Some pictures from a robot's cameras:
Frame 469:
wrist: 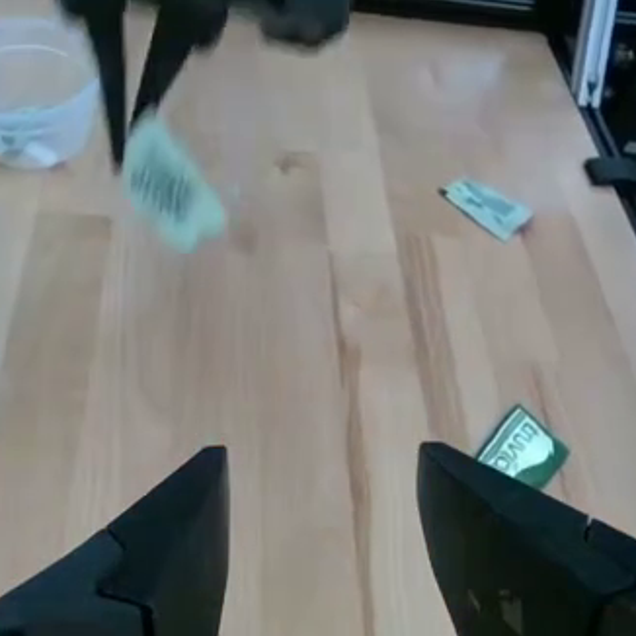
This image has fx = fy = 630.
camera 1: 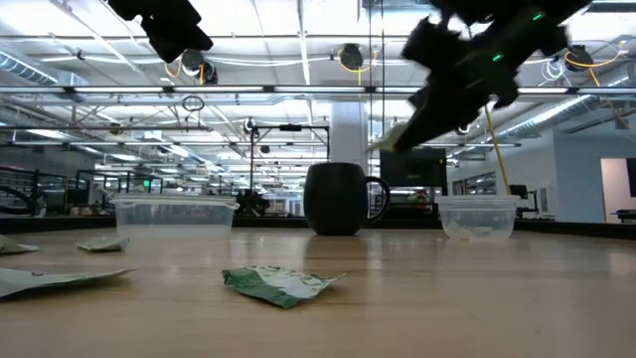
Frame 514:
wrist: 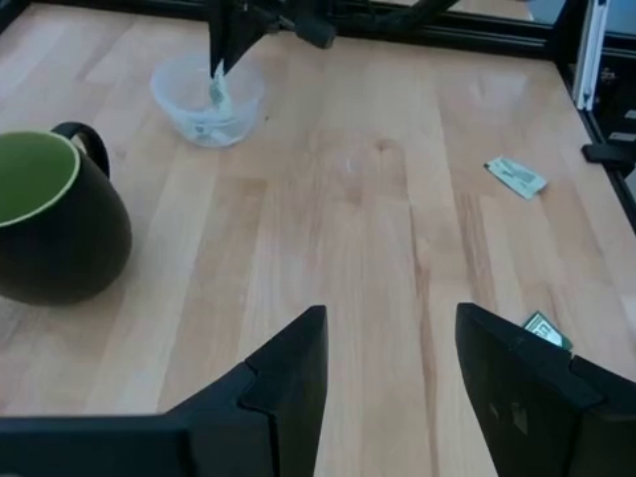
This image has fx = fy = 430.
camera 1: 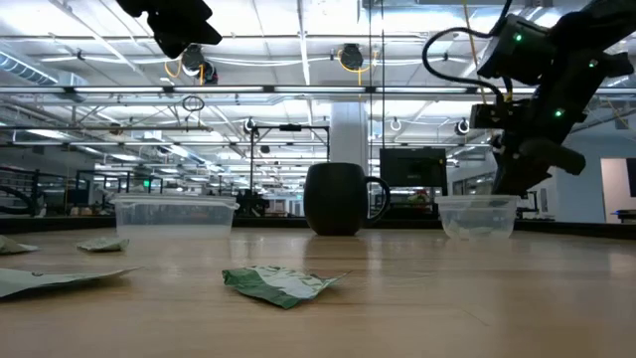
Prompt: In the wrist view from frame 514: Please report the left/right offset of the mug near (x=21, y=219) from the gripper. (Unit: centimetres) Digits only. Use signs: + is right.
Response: -19.6

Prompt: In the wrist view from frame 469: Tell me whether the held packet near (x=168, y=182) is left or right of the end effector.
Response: left

